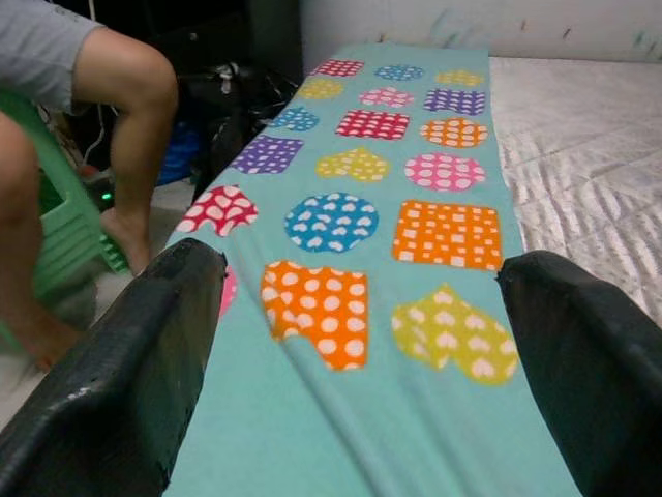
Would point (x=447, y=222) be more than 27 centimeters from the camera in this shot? Yes.
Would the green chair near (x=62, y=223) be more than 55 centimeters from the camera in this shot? Yes.
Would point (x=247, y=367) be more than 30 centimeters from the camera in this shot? Yes.
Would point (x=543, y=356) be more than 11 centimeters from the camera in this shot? No.
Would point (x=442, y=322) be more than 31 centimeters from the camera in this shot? Yes.
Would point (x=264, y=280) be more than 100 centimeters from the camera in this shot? No.
